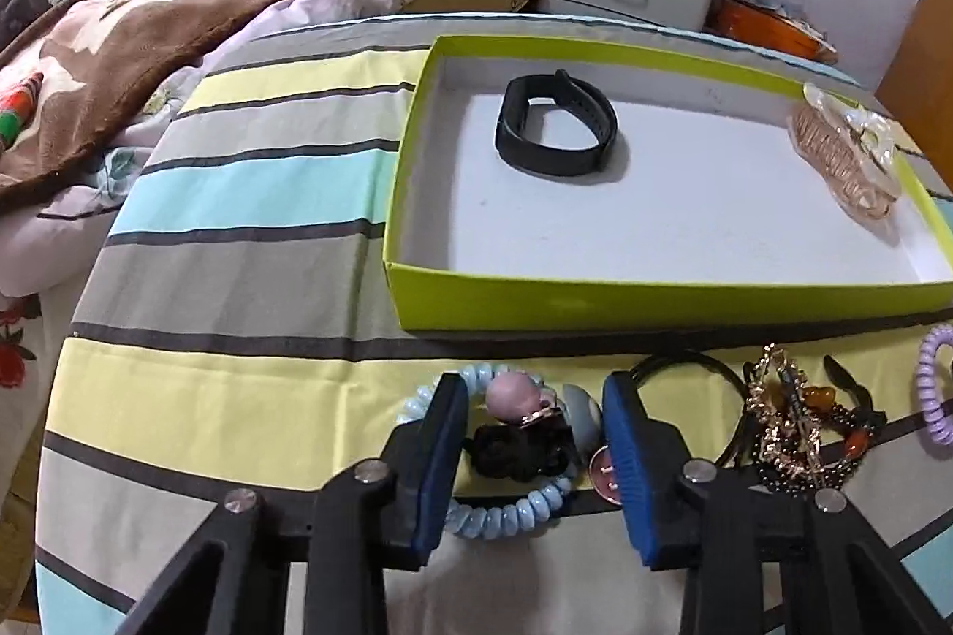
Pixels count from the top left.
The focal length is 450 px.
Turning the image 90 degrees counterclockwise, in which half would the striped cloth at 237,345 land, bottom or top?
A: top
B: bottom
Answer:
B
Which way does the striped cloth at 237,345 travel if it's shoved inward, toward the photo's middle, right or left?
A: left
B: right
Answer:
B
